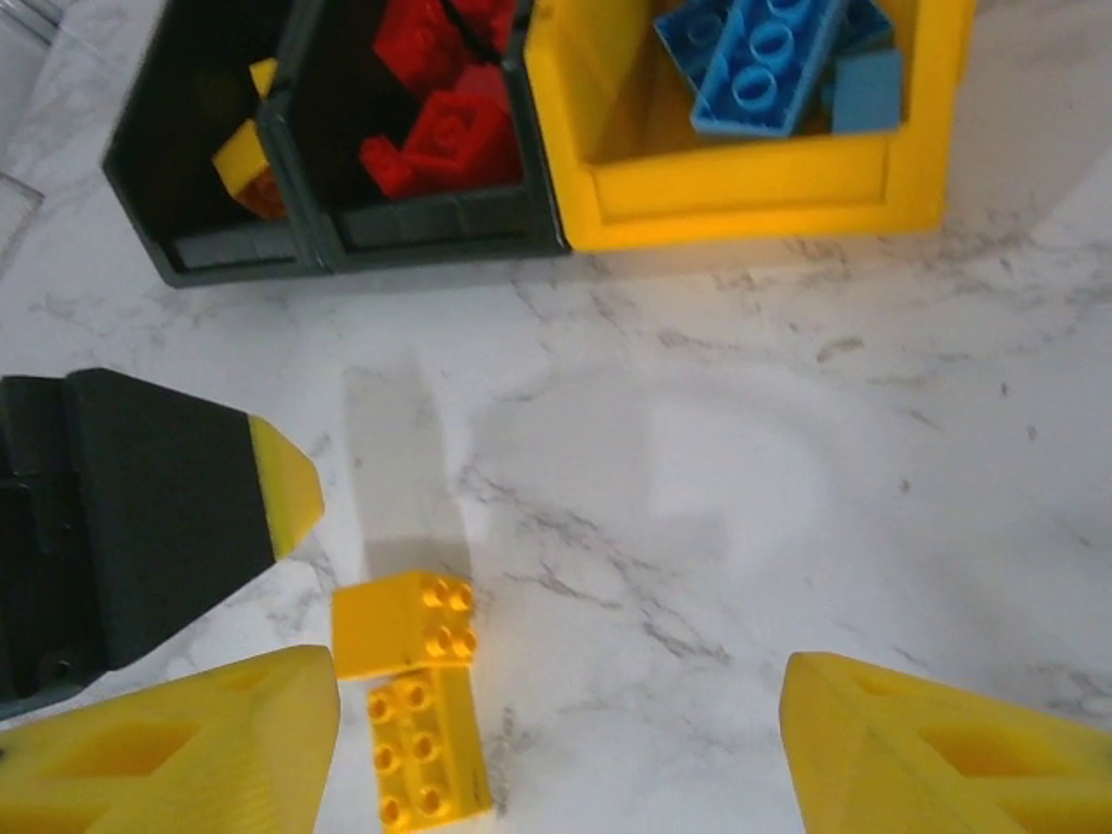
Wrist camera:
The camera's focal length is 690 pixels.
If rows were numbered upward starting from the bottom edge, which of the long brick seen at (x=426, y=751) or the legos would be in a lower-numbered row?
the long brick
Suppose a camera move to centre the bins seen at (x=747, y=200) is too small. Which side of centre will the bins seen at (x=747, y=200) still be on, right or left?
right
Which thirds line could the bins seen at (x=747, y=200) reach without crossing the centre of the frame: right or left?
right
